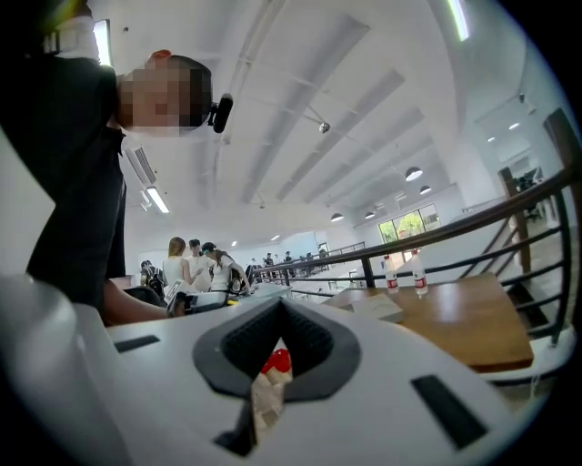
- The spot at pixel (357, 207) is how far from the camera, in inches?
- 271.4 inches
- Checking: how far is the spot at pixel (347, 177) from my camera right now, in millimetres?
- 4867 millimetres
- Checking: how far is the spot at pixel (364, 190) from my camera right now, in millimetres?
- 5913 millimetres
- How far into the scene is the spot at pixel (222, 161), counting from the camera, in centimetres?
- 290.3 centimetres
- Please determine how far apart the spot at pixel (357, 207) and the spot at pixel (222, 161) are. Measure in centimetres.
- 671.0 centimetres
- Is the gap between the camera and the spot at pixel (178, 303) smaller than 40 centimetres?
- yes
